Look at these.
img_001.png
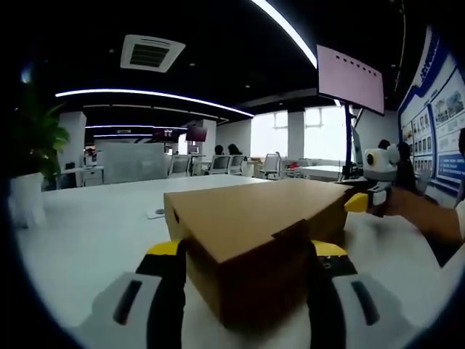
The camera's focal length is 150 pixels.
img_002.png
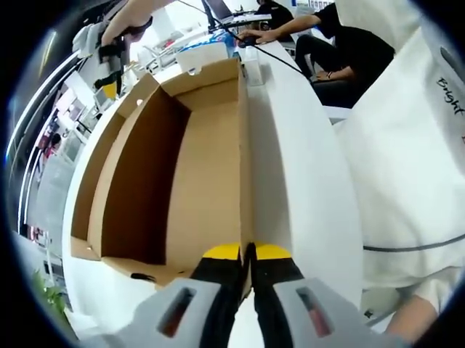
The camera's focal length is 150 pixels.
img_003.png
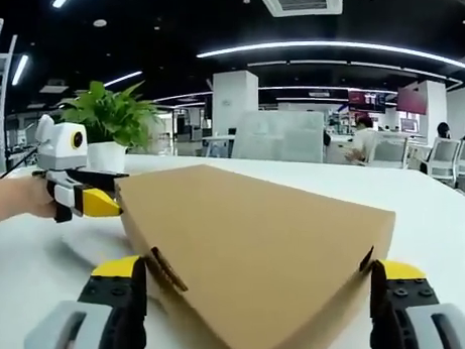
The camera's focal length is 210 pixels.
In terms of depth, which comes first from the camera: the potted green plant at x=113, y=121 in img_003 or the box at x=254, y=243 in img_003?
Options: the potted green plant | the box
the box

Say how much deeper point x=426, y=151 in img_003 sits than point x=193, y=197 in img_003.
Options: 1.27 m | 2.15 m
2.15 m

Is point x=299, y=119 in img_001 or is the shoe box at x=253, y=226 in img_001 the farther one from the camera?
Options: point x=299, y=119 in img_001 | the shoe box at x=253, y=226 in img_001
point x=299, y=119 in img_001

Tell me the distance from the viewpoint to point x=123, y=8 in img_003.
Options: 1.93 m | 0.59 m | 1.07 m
1.93 m

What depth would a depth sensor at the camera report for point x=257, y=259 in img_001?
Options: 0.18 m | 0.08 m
0.08 m

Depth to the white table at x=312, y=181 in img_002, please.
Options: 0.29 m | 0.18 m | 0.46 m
0.18 m

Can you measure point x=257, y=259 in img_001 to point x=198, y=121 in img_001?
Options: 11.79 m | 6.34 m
6.34 m

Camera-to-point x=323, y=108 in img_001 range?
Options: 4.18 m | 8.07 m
4.18 m

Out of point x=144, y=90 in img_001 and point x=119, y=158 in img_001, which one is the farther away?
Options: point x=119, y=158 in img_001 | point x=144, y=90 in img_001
point x=144, y=90 in img_001

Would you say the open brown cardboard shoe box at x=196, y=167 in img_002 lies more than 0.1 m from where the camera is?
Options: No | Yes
Yes

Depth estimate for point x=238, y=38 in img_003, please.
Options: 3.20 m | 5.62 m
3.20 m

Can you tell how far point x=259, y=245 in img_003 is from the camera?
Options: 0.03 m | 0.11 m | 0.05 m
0.11 m

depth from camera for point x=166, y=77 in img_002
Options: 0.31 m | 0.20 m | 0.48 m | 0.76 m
0.48 m

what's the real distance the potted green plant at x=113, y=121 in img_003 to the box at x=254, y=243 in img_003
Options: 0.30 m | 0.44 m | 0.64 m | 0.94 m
0.64 m

